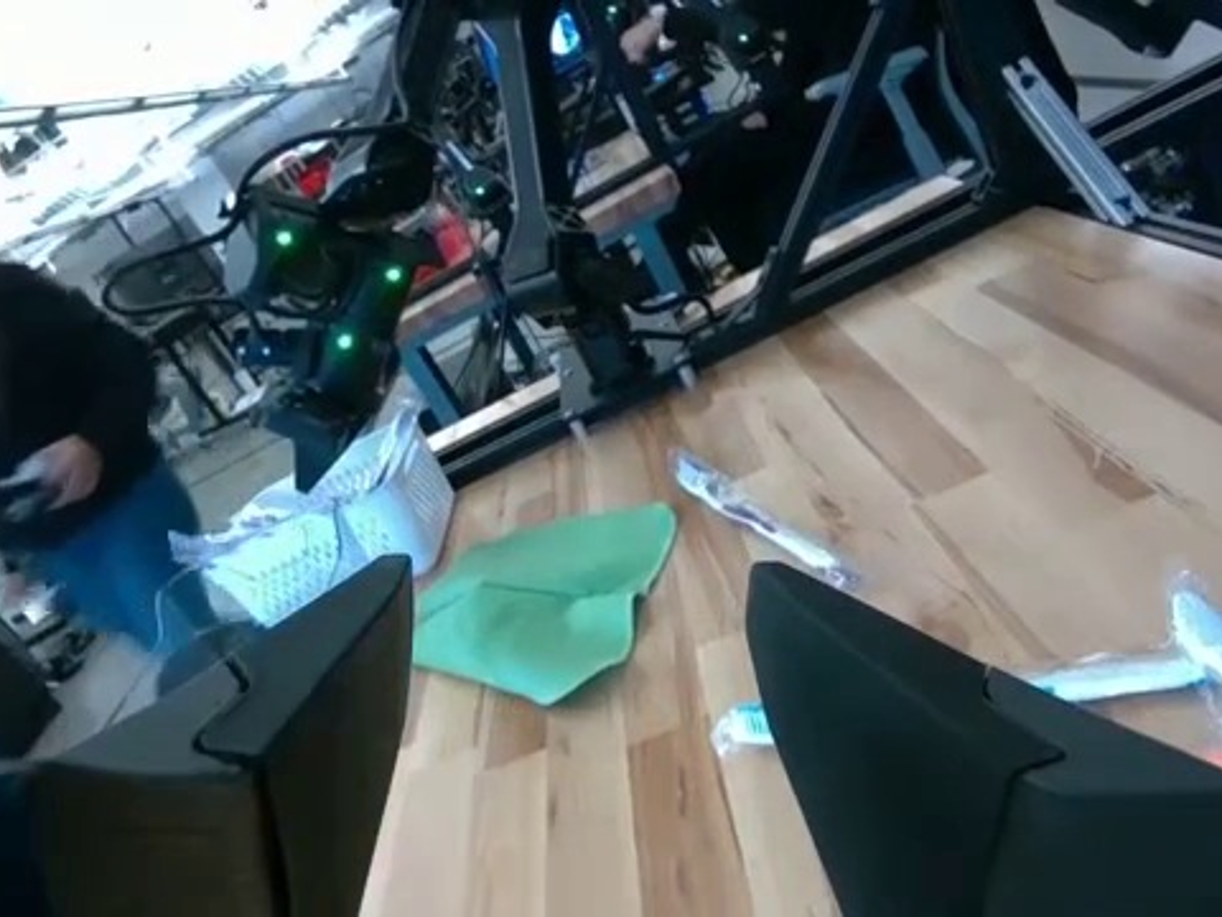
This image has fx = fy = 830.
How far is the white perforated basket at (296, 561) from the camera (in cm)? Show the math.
True size ≈ 20.2 cm
Edges: (255, 619), (439, 466)
Size in pixels = √((439 - 255)² + (619 - 466)²) = 239 px
Depth = focal length × true size / size in pixels = 830 × 20.2 / 239 = 70.2 cm
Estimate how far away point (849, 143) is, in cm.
64.5
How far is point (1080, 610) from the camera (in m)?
0.33
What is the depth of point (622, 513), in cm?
58.5
